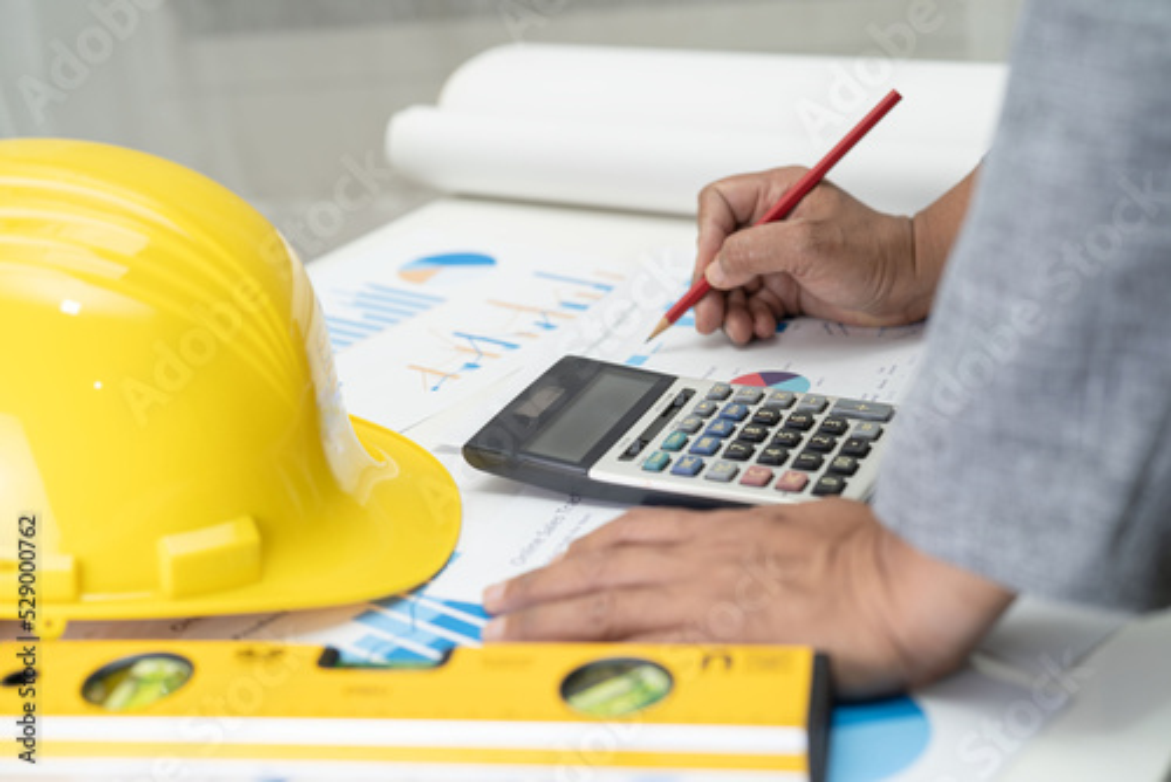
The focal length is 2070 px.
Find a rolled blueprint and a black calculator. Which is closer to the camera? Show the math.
Rolled blueprint: at (692, 125), depth ~ 127.4 cm
Black calculator: at (680, 441), depth ~ 90.3 cm
Compare the depths: 90.3 < 127.4
Closer: black calculator
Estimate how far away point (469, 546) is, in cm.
88.6
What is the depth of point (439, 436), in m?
0.979
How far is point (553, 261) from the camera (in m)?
1.201
